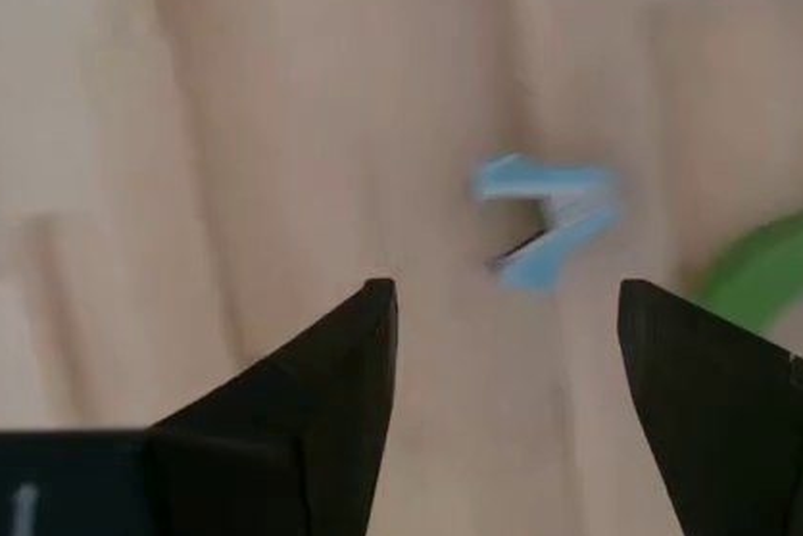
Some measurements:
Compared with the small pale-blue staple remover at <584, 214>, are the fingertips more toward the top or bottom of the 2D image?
Bottom
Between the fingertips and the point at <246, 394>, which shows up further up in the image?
The fingertips
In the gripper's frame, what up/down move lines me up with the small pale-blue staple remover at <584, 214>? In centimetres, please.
Down by 2.6 cm
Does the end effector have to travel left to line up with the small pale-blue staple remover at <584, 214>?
No
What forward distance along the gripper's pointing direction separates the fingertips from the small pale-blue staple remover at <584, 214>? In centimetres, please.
11.7 cm
